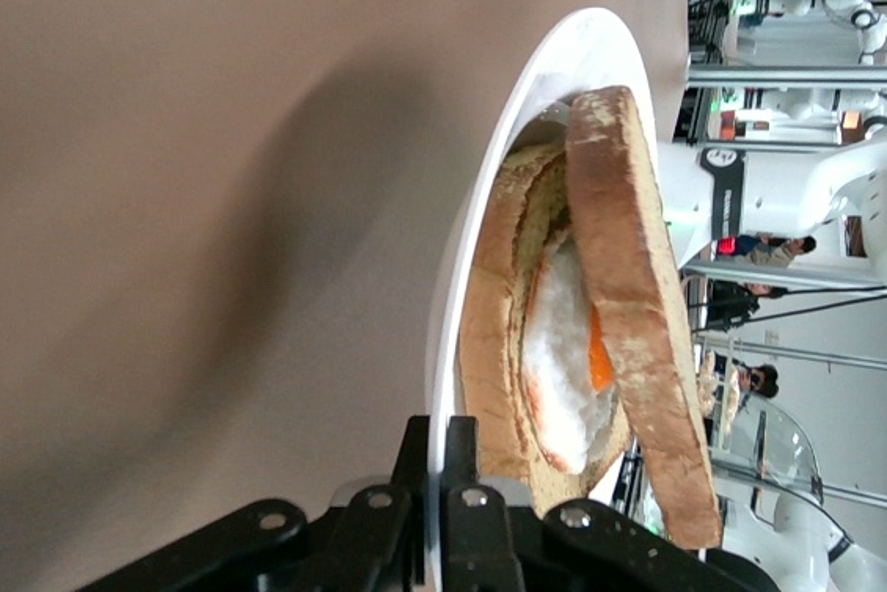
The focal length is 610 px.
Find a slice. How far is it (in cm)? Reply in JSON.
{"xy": [622, 237], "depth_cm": 16.7}
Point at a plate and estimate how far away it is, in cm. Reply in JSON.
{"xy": [591, 54], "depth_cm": 21.4}
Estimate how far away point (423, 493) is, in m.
0.128
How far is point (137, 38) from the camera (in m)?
0.162
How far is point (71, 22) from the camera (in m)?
0.147
